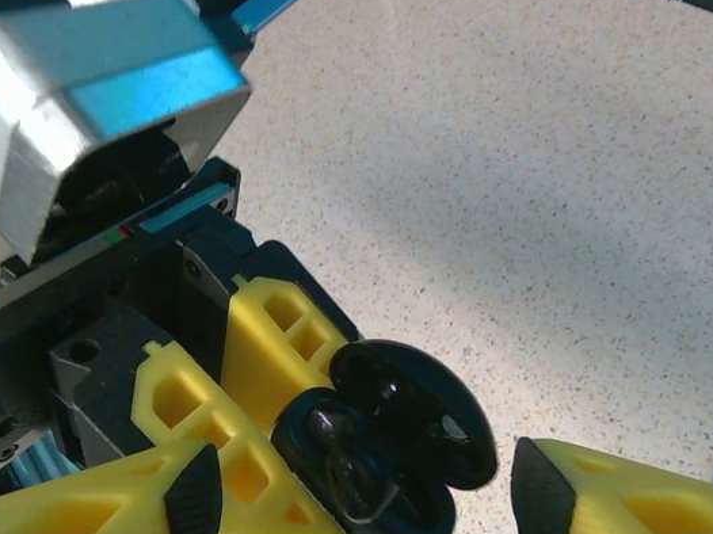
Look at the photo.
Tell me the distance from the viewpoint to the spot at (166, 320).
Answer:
~157 mm.
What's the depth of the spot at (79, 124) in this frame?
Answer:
~76 mm.
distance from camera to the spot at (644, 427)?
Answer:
~360 mm.
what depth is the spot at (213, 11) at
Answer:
~686 mm.
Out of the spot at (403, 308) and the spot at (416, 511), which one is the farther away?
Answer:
The spot at (403, 308).
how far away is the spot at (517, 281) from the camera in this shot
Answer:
~430 mm.
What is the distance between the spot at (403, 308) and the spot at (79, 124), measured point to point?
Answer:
~377 mm.
